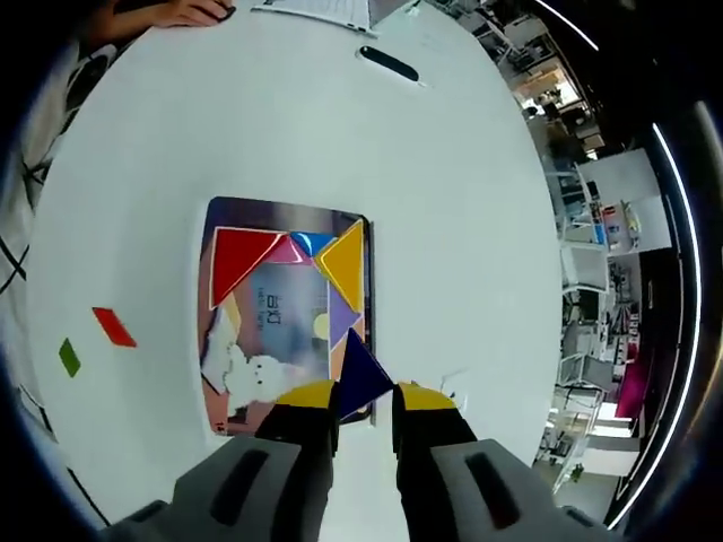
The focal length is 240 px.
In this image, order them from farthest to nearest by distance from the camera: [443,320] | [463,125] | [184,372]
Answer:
[463,125], [443,320], [184,372]

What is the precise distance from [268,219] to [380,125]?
0.657 ft

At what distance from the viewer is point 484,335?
332mm

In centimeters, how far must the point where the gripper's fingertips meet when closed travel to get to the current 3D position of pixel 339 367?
8.0

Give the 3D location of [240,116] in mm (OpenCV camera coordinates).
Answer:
(-133, -165, 188)

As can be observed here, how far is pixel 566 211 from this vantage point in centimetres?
281.3

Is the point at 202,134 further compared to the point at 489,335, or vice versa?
the point at 489,335

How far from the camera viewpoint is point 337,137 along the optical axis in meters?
0.240

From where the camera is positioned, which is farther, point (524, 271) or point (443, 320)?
point (524, 271)

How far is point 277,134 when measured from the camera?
20.7cm

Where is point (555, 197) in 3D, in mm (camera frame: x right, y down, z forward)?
(3005, -1198, 2771)

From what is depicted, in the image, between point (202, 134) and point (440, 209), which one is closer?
point (202, 134)

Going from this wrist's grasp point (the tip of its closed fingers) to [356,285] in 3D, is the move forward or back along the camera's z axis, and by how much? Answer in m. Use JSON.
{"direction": "forward", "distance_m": 0.086}

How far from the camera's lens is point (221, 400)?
143 millimetres

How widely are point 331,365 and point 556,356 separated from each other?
2.451 feet

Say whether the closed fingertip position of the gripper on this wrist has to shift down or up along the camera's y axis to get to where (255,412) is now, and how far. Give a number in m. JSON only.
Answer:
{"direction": "down", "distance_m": 0.059}

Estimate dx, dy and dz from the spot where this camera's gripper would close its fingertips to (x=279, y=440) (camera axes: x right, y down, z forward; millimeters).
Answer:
(-38, -2, -69)

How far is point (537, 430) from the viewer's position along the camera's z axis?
489mm

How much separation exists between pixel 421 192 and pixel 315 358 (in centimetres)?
23.3

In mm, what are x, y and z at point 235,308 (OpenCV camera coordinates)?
(-99, 28, 161)

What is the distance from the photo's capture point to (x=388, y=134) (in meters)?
0.277

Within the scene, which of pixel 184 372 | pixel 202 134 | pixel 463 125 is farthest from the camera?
pixel 463 125

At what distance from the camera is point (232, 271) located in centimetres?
16.4

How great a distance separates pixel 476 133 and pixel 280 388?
0.533 metres

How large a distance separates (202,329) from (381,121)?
0.311 meters

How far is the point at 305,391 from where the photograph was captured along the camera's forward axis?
89mm

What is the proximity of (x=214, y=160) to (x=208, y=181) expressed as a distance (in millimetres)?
22
